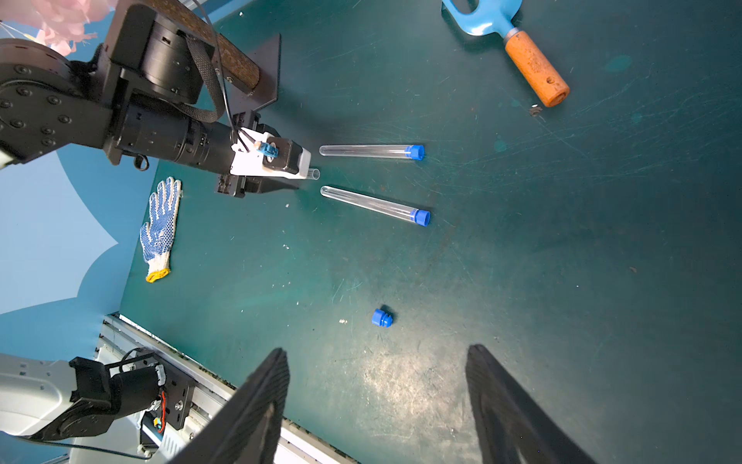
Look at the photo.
The small blue stopper at pixel (x=382, y=319) appears at a camera distance of twenty-nine centimetres.
The TCP must translate sideways to align with the small blue stopper at pixel (x=382, y=319), by one centimetre right.
